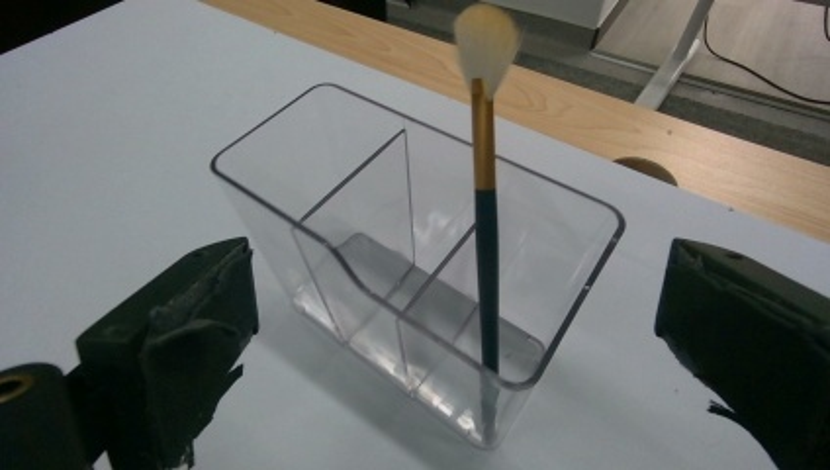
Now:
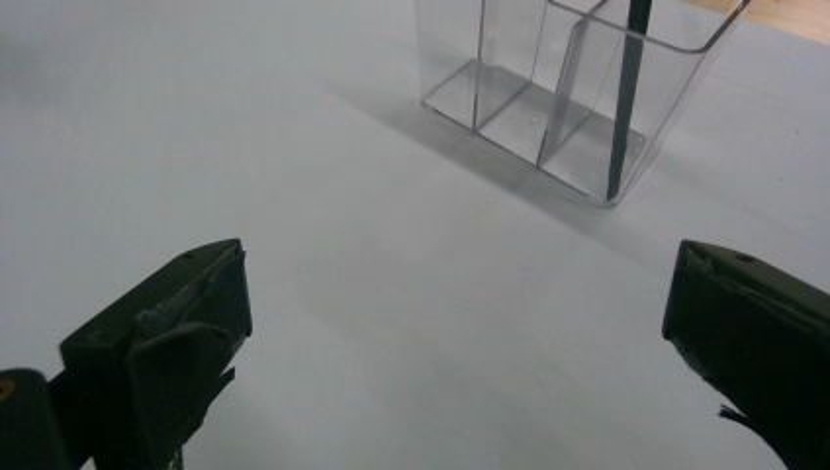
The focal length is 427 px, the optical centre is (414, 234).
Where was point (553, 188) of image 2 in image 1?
[428, 422]
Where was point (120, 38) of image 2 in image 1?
out of view
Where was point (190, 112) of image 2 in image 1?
[23, 323]
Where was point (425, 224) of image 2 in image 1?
out of view
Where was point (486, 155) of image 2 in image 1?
[357, 375]
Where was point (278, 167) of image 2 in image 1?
hidden
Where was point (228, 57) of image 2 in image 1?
[82, 240]
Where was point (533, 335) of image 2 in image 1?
out of view
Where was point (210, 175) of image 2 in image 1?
hidden
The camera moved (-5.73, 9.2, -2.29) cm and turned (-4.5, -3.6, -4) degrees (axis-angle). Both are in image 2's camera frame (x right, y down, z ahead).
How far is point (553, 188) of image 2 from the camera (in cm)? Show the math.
In image 1: (428, 422)
Lens distortion: small
With the camera's turn undone = (428, 422) rotated by (4.5, 3.6, 4) degrees = (442, 385)
Shift in y = 385 - 188 = 197 px
Pixels from centre = 385 - 234 = 151 px
Depth = (focal length * move down - pixels from centre * move ahead) / shift = (427 * 9.2 - 151 * (-2.29)) / 197 = (3928.4 - (-345.79)) / 197 = 4274.19 / 197 = 21.7 cm
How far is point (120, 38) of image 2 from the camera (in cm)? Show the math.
In image 1: out of view, so can't triangulate
Estimated depth ≈ 31.5 cm
